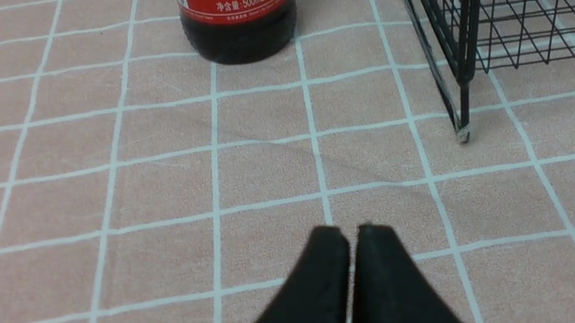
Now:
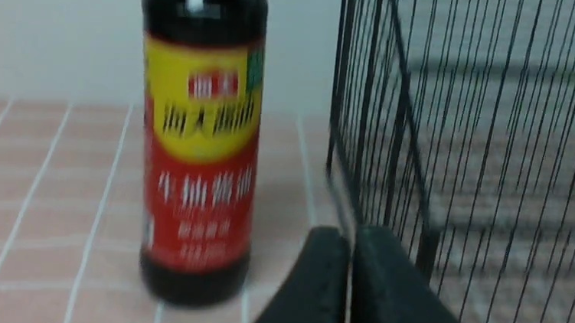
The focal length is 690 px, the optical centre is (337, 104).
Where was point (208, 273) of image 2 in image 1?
[250, 21]
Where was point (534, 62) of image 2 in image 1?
out of view
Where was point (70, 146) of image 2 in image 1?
out of view
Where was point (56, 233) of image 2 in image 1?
[96, 19]
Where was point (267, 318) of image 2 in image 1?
on the gripper
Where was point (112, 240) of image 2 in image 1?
[154, 16]
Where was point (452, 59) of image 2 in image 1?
out of view
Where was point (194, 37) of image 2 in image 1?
out of view
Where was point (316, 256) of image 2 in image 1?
on the gripper
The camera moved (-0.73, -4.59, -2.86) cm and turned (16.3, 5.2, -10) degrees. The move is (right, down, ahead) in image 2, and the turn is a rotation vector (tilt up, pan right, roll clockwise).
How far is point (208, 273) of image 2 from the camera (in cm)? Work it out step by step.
Same point in image 1: (250, 21)
Lens distortion: small
Without the rotation = (250, 21) rotated by (-16.3, -5.2, 10) degrees = (184, 198)
Shift in y = 198 − 273 = -75 px
Pixels from centre = 198 − 104 = 94 px
Depth = (focal length × move down − pixels from centre × move ahead) / shift = (690 × (-4.59) − 94 × (-2.86)) / (-75) = (-3167.1 − (-268.84)) / (-75) = -2898.26 / (-75) = 38.6 cm
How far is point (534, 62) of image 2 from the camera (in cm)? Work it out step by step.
Same point in image 1: out of view, so can't triangulate
Depth by eye ≈ 61.9 cm
